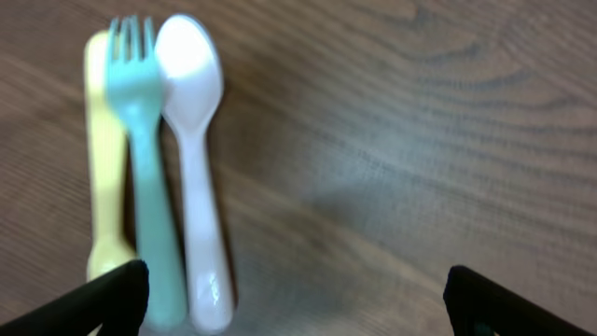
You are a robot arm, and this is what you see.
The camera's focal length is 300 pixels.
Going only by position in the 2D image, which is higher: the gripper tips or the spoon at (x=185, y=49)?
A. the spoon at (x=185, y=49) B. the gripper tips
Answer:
A. the spoon at (x=185, y=49)
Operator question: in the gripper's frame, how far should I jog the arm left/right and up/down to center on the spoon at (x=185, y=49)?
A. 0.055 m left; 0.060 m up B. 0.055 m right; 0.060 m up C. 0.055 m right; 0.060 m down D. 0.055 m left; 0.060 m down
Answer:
A. 0.055 m left; 0.060 m up
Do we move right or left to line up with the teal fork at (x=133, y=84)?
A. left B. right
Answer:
A. left
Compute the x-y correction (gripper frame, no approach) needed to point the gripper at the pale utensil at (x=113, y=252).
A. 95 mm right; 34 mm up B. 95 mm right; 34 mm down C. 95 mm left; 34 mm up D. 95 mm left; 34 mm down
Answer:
D. 95 mm left; 34 mm down
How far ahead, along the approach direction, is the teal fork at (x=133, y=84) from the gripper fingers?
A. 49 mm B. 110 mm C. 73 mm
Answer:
C. 73 mm
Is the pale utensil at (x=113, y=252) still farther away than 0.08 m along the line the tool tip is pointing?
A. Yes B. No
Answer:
B. No
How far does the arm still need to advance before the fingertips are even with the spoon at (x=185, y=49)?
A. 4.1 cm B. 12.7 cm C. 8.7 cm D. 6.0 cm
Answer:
C. 8.7 cm
